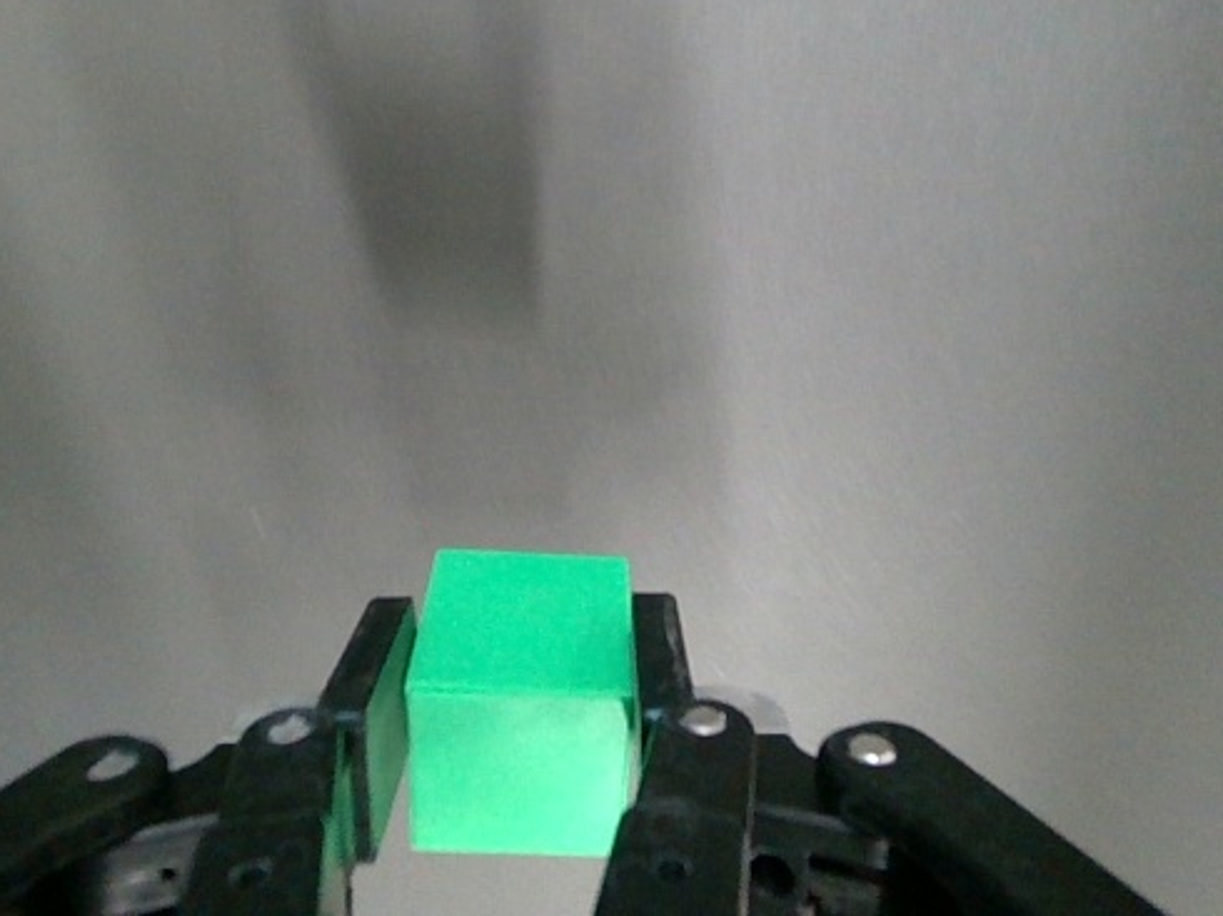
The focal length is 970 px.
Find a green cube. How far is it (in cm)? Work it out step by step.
Position in the image: (512, 705)
Endpoints: (522, 552), (522, 854)
Span in the image = 854 − 552 = 302 px
Physical span ≈ 4.6 cm
Distance from the camera = focal length × physical span ÷ span in the image = 970 × 4.6 ÷ 302 = 14.8 cm
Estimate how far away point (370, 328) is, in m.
0.233
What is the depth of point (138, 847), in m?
0.104
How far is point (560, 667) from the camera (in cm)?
14.1
